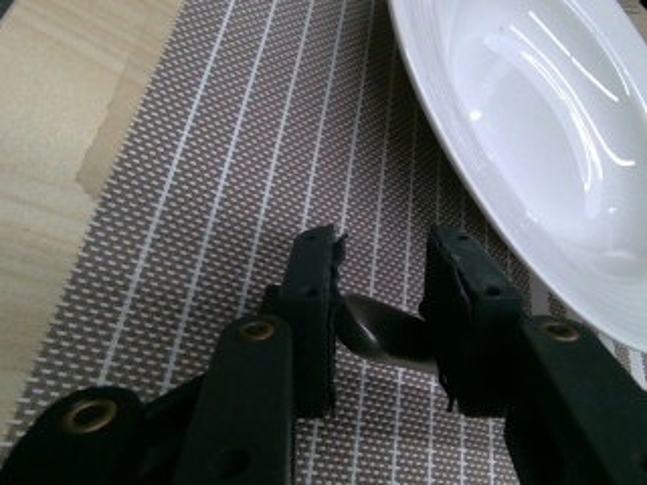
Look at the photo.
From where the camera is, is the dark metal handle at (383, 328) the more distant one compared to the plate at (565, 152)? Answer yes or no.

No

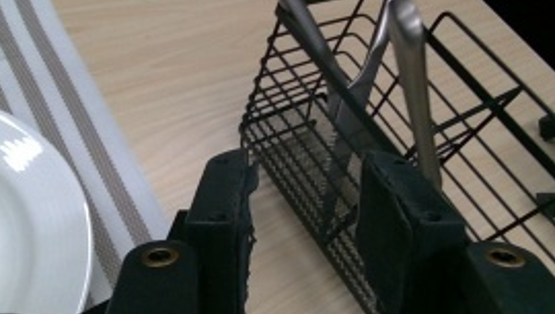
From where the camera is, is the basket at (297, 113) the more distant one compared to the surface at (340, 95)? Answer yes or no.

Yes

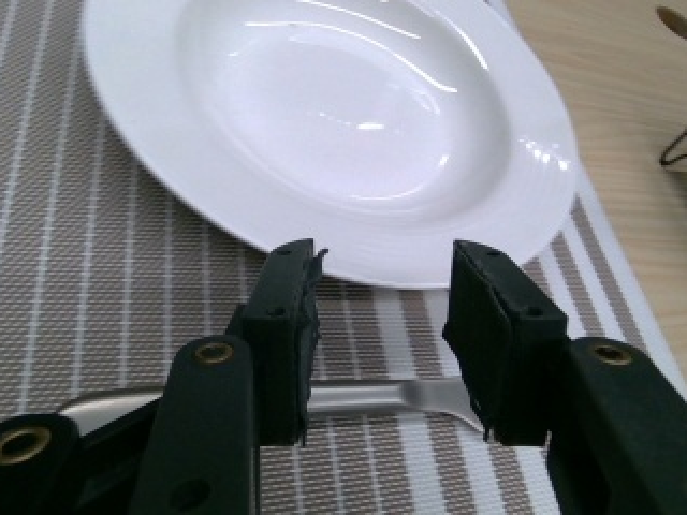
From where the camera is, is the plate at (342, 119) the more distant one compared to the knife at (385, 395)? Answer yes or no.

Yes

